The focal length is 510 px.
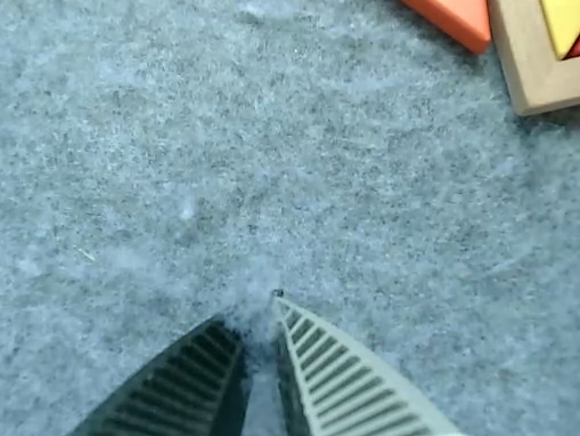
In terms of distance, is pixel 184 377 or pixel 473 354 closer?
pixel 184 377

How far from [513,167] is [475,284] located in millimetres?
31

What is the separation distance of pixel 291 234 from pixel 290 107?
0.110ft

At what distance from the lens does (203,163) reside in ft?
0.45

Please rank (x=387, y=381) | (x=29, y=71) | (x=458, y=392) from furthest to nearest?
(x=29, y=71), (x=458, y=392), (x=387, y=381)

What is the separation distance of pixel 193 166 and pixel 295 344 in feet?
0.19

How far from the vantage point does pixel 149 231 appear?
13.7 cm

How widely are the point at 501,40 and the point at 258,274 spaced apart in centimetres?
8.5

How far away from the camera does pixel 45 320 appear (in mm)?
137

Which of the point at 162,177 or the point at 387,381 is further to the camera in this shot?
the point at 162,177

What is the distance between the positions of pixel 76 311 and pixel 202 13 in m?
0.09

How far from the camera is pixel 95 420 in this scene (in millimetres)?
85

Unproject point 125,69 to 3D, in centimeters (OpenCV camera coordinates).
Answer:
(-4.5, -4.1, 14.3)

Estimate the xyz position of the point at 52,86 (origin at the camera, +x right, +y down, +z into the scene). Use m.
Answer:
(-0.066, -0.037, 0.144)

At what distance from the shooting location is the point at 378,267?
5.12 inches

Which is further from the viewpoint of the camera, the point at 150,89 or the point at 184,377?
the point at 150,89

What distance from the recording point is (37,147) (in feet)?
0.47

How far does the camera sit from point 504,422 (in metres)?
0.12

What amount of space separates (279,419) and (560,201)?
0.09 metres

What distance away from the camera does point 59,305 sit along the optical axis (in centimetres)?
13.7

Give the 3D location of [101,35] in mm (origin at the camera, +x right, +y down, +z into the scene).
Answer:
(-52, -50, 144)

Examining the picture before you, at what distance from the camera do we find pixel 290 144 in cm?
13.6

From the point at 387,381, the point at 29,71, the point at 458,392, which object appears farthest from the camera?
the point at 29,71
